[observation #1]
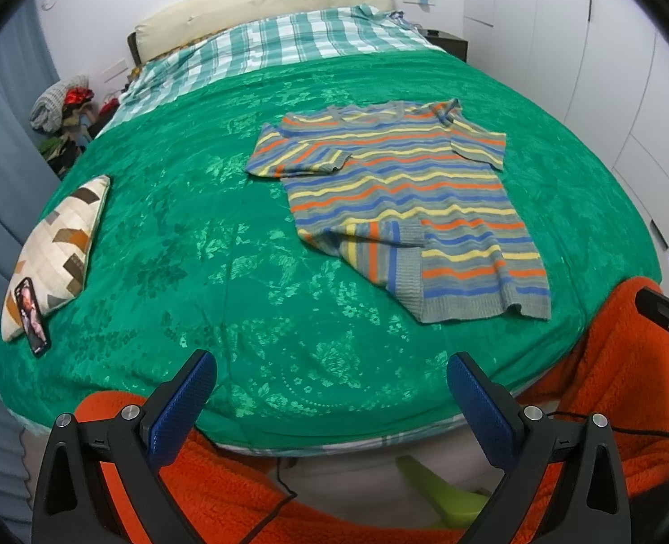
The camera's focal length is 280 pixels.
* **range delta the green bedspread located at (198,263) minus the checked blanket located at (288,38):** -69.4 cm
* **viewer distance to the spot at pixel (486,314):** 28.7 cm
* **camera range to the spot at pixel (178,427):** 7.4 cm
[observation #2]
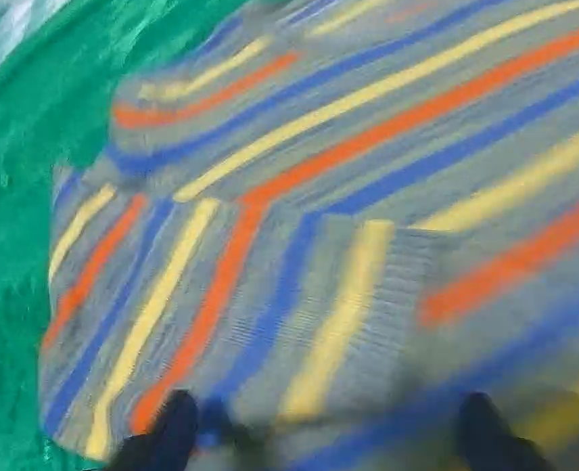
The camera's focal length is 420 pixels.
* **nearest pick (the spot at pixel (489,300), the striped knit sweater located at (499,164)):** The spot at pixel (489,300)
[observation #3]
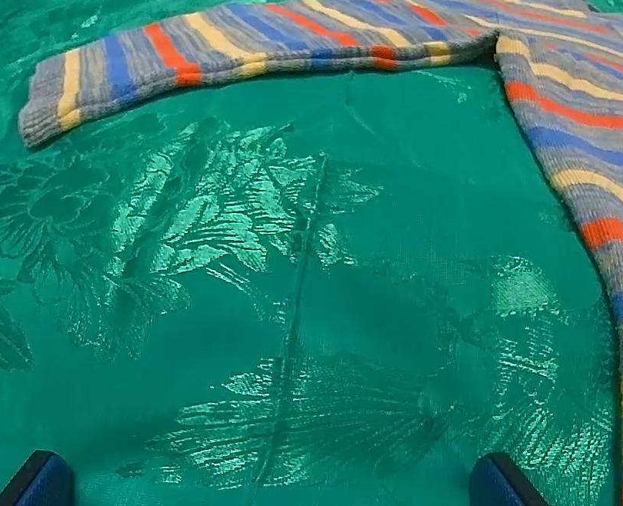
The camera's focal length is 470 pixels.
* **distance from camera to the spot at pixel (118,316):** 11.2 cm
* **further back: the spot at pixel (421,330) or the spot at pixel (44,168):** The spot at pixel (44,168)
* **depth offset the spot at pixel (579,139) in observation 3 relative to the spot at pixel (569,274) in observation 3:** 4.3 cm
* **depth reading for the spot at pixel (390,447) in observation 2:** 10.6 cm
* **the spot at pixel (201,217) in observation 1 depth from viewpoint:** 41.4 cm
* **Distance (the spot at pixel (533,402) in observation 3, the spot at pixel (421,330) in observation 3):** 3.3 cm
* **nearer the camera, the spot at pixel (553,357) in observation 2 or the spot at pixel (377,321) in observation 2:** The spot at pixel (553,357) in observation 2
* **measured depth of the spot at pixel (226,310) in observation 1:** 31.8 cm
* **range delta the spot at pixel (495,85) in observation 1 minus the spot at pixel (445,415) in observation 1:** 34.5 cm
